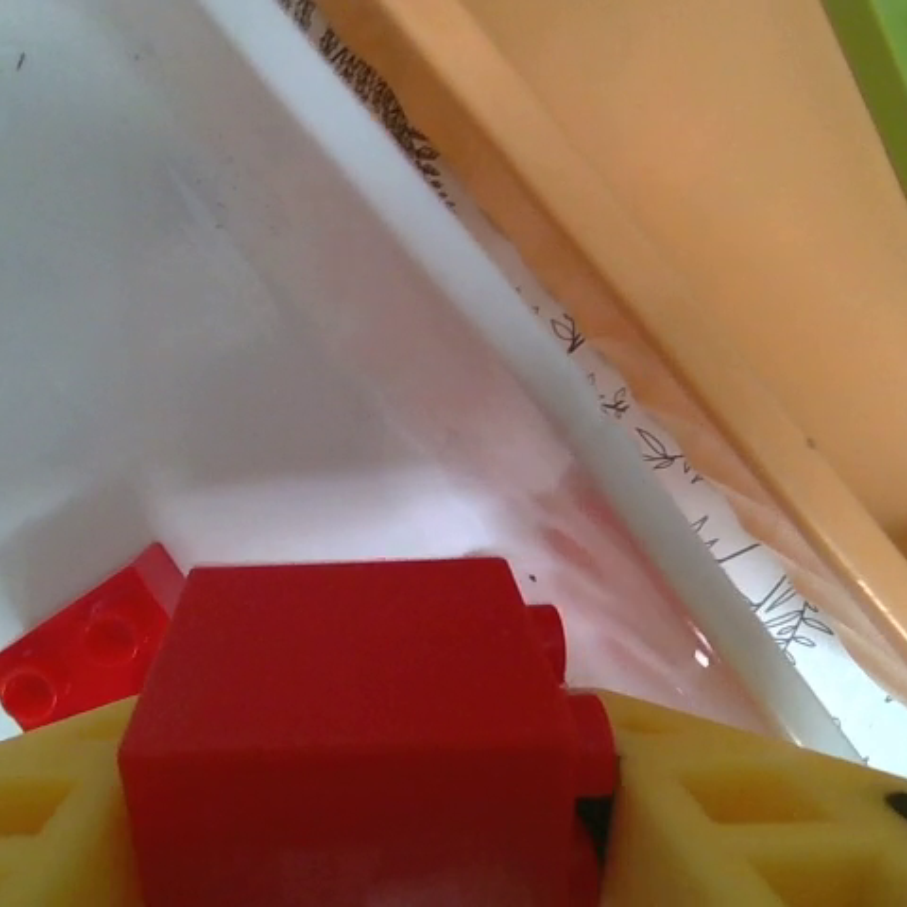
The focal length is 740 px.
Prompt: Give the distance from the end effector fingertips to the red lego @ (356, 700). Tell me briefly.
Response: The gap from the gripper tips to the red lego @ (356, 700) is around 3 centimetres.

